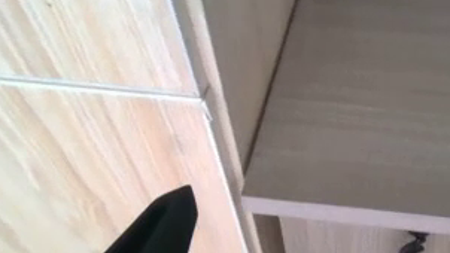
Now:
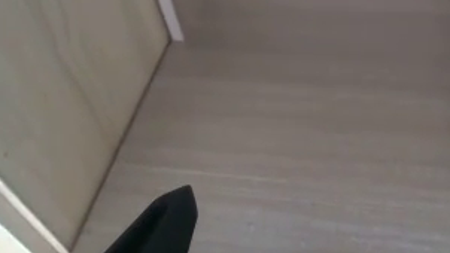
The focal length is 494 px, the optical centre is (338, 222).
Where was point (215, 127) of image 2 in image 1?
[356, 68]
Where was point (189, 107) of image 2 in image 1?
[329, 51]
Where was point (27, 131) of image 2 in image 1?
[233, 51]
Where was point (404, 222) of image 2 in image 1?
out of view
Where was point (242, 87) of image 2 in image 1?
[373, 35]
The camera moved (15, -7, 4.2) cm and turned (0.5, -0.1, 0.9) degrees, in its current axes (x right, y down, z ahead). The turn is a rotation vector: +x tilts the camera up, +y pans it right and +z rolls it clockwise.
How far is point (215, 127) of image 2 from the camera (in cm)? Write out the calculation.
In image 1: (356, 68)
Lens distortion: small
Without the rotation = (356, 68) rotated by (-0.5, 0.1, -0.9) degrees = (354, 72)
Disparity in x = 354 − 215 = 139 px
Pixels from centre = 354 − 338 = 16 px
Depth = (focal length × move right − pixels from centre × move ahead) ÷ disparity = (494 × 15 − 16 × 4.2) ÷ 139 = (7410 − 67.2) ÷ 139 = 7342.8 ÷ 139 = 52.8 cm
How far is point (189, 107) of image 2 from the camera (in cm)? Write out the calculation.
In image 1: (329, 51)
Lens distortion: small
Without the rotation = (329, 51) rotated by (-0.5, 0.1, -0.9) degrees = (327, 56)
Disparity in x = 327 − 189 = 138 px
Pixels from centre = 327 − 338 = -11 px
Depth = (focal length × move right − pixels from centre × move ahead) ÷ disparity = (494 × 15 − (-11) × 4.2) ÷ 138 = (7410 − (-46.2)) ÷ 138 = 7456.2 ÷ 138 = 54.0 cm
